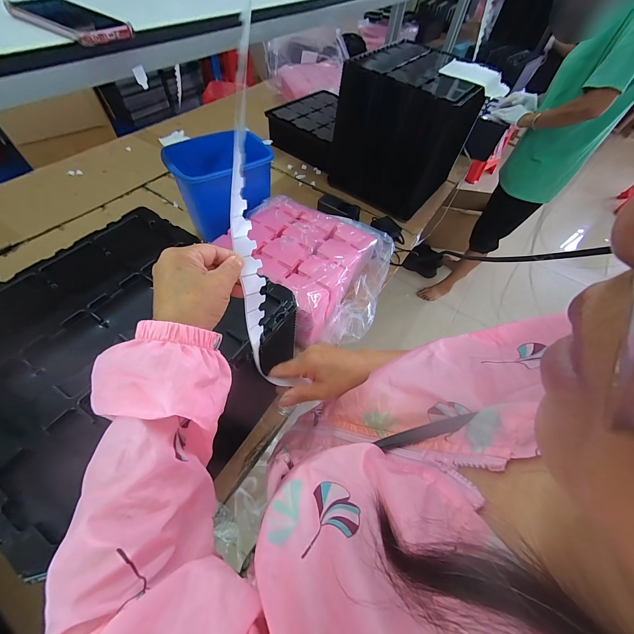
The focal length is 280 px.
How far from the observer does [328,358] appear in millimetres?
335

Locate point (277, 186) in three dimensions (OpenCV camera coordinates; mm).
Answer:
(-148, -493, 1051)

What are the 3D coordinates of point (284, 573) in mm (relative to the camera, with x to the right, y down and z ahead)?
(-18, 144, 156)

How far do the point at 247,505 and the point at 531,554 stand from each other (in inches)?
48.91

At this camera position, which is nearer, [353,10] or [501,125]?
[353,10]

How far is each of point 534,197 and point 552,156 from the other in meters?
0.16

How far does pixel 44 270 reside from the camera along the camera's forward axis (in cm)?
39.7

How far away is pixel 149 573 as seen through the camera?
17.5 cm

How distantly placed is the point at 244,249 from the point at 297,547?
25.2 centimetres

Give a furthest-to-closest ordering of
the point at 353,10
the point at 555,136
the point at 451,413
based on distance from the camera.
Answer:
the point at 555,136
the point at 353,10
the point at 451,413

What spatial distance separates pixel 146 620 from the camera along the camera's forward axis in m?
0.15

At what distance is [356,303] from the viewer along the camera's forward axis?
747 mm

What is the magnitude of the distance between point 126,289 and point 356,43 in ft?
6.99

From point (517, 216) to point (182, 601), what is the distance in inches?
70.13

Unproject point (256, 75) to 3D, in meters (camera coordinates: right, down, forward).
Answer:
(-0.319, -1.268, 1.460)

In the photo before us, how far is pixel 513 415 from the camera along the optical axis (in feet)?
0.52

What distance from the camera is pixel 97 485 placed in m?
0.18

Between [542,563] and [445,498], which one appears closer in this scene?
[542,563]

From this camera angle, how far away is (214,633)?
0.463ft

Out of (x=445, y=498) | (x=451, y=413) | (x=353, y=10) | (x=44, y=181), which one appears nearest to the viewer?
(x=445, y=498)

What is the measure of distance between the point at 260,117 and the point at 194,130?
34.0 centimetres

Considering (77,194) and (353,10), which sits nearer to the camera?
(353,10)

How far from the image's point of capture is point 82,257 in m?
0.42
